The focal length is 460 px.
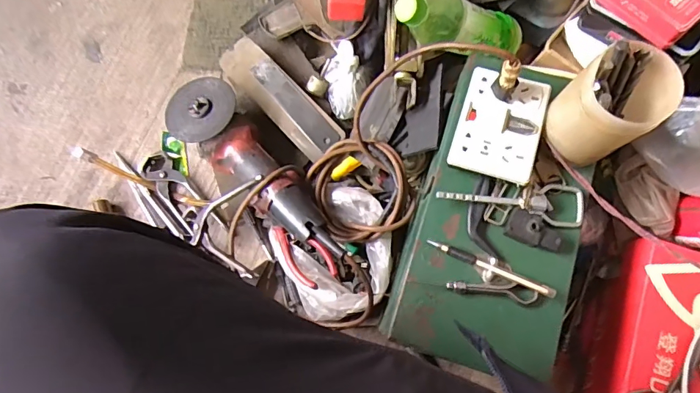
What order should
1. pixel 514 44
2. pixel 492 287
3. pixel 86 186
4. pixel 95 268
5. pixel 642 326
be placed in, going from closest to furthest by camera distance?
pixel 95 268 → pixel 492 287 → pixel 642 326 → pixel 514 44 → pixel 86 186

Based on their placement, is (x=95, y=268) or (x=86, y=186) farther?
(x=86, y=186)

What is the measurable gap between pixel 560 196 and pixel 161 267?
1.346 feet

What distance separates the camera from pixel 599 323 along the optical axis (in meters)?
0.589

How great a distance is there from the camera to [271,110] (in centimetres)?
60.4

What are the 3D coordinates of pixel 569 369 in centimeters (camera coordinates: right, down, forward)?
(27.6, 21.9, 57.7)

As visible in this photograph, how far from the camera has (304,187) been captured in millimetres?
565

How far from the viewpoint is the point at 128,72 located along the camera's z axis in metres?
0.655

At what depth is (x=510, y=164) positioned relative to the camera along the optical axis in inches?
17.99

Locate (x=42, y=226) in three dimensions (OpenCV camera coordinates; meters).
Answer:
(-0.130, 0.013, 0.194)

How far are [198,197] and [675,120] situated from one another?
1.958ft

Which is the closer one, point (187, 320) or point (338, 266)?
point (187, 320)

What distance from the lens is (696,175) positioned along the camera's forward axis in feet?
1.645

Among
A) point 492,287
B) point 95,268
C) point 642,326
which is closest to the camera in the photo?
point 95,268

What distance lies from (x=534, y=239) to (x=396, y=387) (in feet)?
0.931

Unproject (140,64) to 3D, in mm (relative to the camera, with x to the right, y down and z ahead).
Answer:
(-301, -189, 657)

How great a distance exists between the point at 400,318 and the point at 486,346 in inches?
4.97

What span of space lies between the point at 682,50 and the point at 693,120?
112 mm

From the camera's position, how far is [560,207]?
47.8 cm

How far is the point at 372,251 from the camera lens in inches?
21.88

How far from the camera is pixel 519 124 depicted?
0.466m

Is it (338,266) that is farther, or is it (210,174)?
(210,174)

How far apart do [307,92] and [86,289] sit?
473 millimetres
